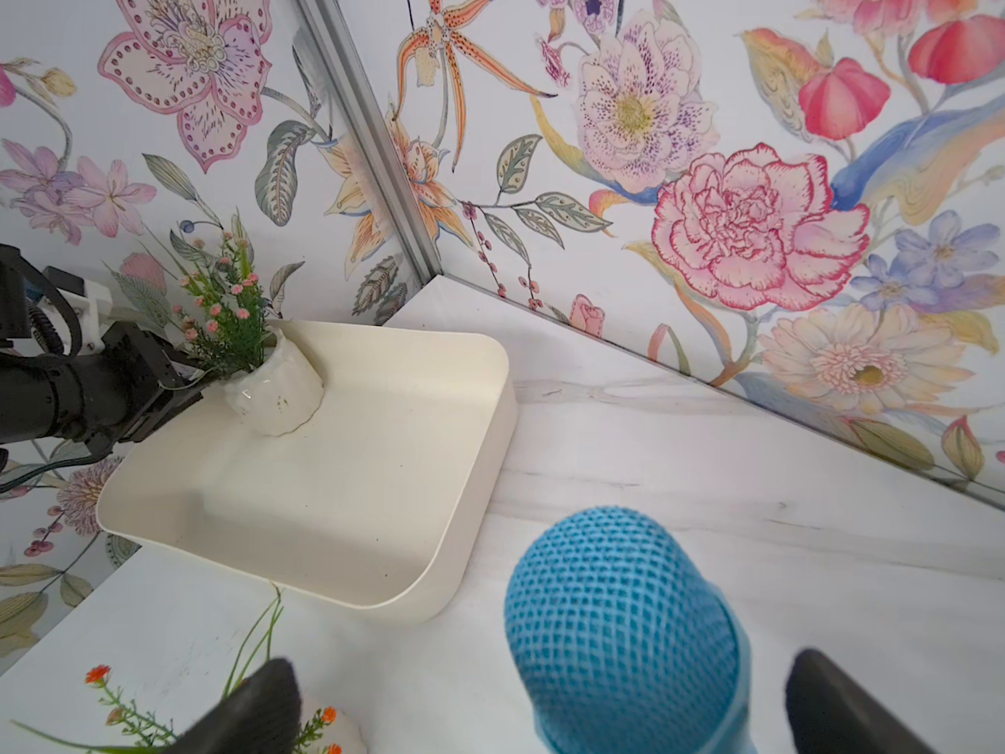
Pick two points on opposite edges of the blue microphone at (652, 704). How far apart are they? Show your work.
Actual size ≈ 4.4 cm
Edges: (539, 738), (751, 675)
Size in the image = √((751 - 539)² + (738 - 675)²) = 221 px
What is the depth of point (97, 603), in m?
0.48
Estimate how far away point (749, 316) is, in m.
0.41
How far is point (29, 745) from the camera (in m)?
0.41
